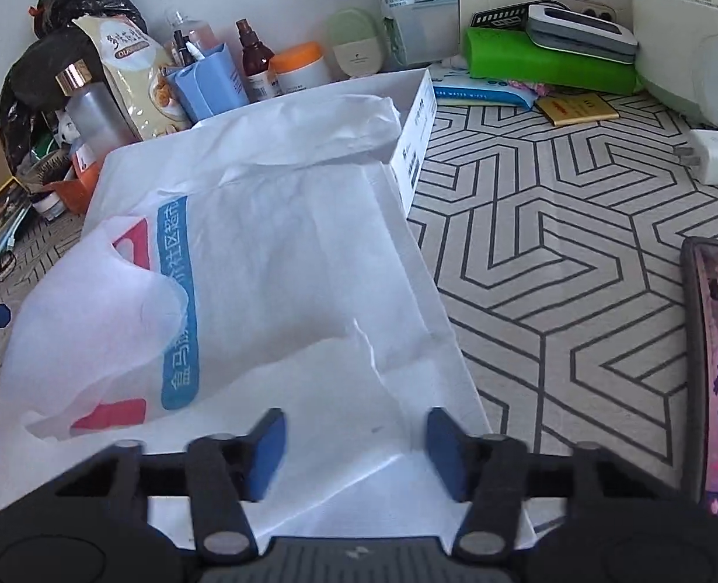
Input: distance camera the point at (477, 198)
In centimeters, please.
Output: 27.0 centimeters.
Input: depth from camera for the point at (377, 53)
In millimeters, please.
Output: 482 millimeters.
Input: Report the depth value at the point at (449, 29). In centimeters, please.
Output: 37.2 centimeters.
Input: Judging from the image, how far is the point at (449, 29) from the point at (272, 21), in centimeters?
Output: 25.7 centimeters.
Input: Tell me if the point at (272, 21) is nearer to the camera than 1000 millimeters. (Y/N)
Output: Y.
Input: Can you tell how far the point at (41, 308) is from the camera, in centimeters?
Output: 23.8 centimeters.
